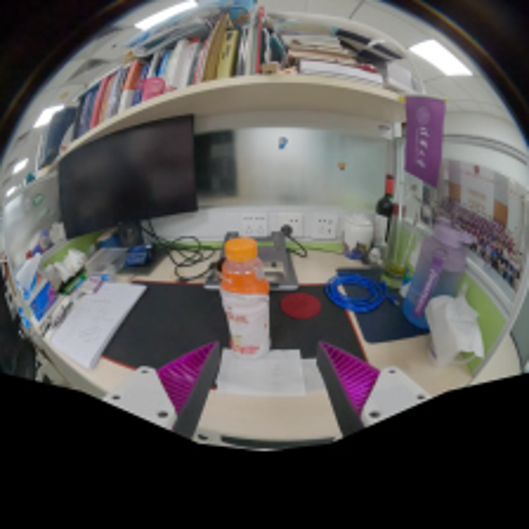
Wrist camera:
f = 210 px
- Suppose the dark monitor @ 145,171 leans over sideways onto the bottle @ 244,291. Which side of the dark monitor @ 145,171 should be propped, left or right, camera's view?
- right
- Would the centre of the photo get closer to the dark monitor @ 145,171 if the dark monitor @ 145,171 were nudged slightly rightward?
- yes
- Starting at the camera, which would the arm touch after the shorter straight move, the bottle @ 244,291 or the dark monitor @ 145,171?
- the bottle
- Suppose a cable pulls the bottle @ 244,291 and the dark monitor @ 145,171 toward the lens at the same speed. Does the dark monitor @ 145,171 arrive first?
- no
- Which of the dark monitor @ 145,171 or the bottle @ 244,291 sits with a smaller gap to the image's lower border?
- the bottle
